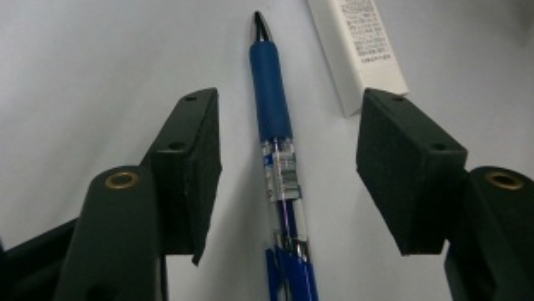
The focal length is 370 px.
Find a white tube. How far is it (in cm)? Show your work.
Position in the image: (350, 28)
Endpoints: (316, 23), (373, 4)
Span in the image = √((373 - 316)² + (23 - 4)²) = 60 px
True span ≈ 2.2 cm
Distance from the camera = focal length · true span / span in the image = 370 · 2.2 / 60 = 13.6 cm
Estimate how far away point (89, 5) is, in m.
0.143
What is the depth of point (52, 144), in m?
0.125
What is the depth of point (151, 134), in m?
0.131
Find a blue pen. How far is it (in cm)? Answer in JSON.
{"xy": [291, 284], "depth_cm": 11.6}
